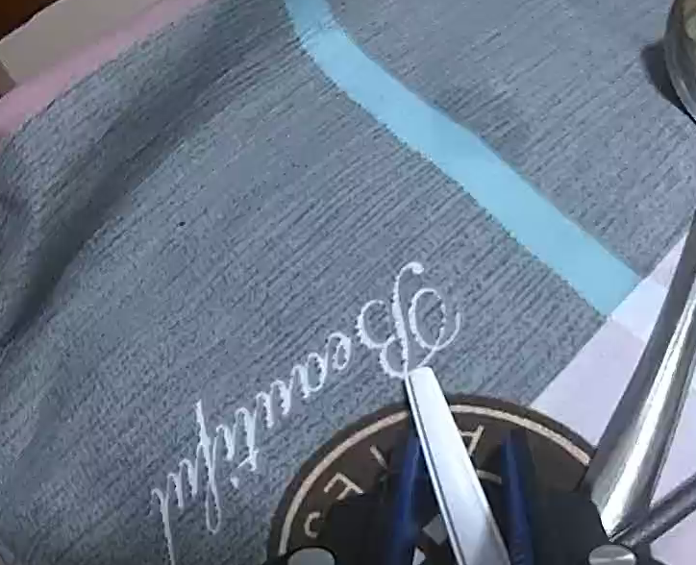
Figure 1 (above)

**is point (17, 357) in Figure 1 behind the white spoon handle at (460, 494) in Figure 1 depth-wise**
Yes.

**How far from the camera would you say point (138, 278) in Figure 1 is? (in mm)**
154 millimetres.

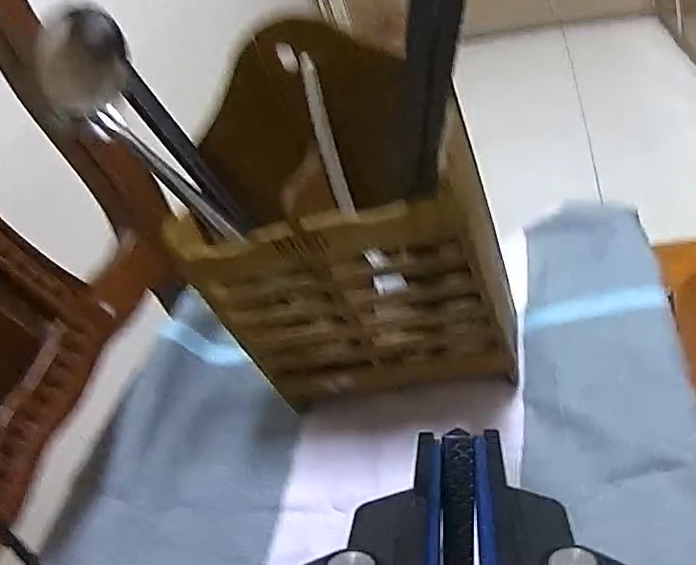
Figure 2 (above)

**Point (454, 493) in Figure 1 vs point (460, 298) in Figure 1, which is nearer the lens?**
Point (454, 493) in Figure 1.

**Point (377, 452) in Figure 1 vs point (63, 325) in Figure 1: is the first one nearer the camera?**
Yes.

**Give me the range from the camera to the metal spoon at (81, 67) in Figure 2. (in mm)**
266 millimetres.

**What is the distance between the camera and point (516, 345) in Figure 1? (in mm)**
131 millimetres.

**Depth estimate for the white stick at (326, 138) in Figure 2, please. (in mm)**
277 millimetres.

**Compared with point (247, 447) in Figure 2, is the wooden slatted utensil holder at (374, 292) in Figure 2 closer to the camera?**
Yes.

